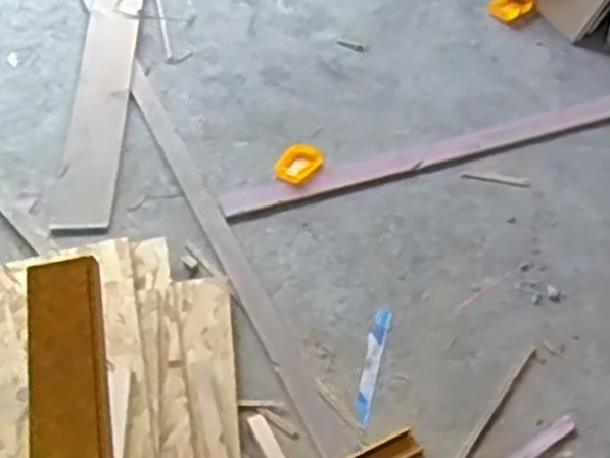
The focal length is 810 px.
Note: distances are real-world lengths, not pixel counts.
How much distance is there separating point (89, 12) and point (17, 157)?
0.541m

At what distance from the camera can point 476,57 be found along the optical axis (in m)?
1.989

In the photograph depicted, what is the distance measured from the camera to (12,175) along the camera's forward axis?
5.982 feet

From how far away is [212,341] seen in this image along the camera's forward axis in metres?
1.521

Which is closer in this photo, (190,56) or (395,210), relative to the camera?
(395,210)

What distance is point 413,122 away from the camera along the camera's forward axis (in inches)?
73.86

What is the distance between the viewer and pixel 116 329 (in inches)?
59.68

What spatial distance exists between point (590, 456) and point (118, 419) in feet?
2.688

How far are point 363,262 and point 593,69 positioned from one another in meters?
0.756

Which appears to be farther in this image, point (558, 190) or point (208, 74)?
point (208, 74)

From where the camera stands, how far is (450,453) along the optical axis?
139.0cm

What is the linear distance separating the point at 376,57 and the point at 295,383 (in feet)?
3.059

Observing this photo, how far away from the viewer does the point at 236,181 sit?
5.838 feet

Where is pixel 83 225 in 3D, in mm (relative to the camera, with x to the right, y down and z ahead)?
(-472, -7, 1723)

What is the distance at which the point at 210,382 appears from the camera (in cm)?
146.7

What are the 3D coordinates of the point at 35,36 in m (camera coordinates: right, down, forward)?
(-0.712, -0.508, 2.148)

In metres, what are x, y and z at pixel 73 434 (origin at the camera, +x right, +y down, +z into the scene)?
(-0.163, 0.144, 0.565)

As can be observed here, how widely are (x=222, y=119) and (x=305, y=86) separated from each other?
0.740ft

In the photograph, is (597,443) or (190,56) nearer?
(597,443)

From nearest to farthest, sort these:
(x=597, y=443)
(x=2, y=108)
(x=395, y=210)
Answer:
(x=597, y=443)
(x=395, y=210)
(x=2, y=108)

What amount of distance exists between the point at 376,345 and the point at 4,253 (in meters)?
0.806

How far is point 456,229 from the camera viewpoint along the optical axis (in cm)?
167.1

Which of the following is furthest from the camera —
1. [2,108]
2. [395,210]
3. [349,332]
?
[2,108]
